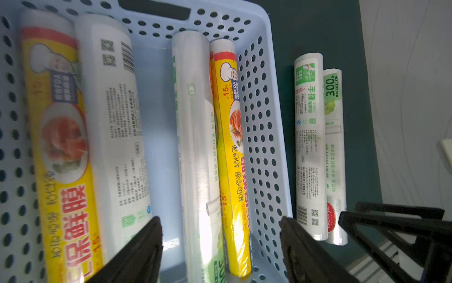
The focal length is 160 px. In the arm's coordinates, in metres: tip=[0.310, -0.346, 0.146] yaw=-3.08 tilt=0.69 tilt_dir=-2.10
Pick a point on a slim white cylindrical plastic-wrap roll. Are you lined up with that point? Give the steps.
Slim white cylindrical plastic-wrap roll: at (308, 68)
Going straight down, the gripper lands at: (188, 191)
Gap right in the picture ≈ 0.207 m
Gap up in the picture ≈ 0.179 m
Picture right, in the arm's axes = (cos(yaw), sin(yaw)) = (cos(-3.08), sin(-3.08)) = (-0.998, -0.062)
Picture up, in the arm's axes = (-sin(yaw), cos(yaw)) = (0.062, -0.998)
Move = gap right × picture right + gap up × picture up = 0.207 × (-0.998, -0.062) + 0.179 × (0.062, -0.998) = (-0.195, -0.191) m
Target = tip + move = (0.310, -0.346) + (-0.195, -0.191) = (0.115, -0.537) m
Distance to move = √((-0.195)² + (-0.191)²) = 0.273 m
Lined up (within 0.02 m)? 0.273 ≥ 0.02, so no
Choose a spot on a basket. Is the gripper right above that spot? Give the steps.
Basket: at (237, 21)
Going straight down, the gripper lands at: (188, 191)
Gap right in the picture ≈ 0.051 m
Gap up in the picture ≈ 0.190 m
Picture right, in the arm's axes = (cos(yaw), sin(yaw)) = (cos(-3.08), sin(-3.08)) = (-0.998, -0.062)
Picture up, in the arm's axes = (-sin(yaw), cos(yaw)) = (0.062, -0.998)
Move = gap right × picture right + gap up × picture up = 0.051 × (-0.998, -0.062) + 0.190 × (0.062, -0.998) = (-0.039, -0.193) m
Target = tip + move = (0.310, -0.346) + (-0.039, -0.193) = (0.271, -0.539) m
Distance to move = √((-0.039)² + (-0.193)²) = 0.197 m
Lined up (within 0.02 m)? 0.197 ≥ 0.02, so no
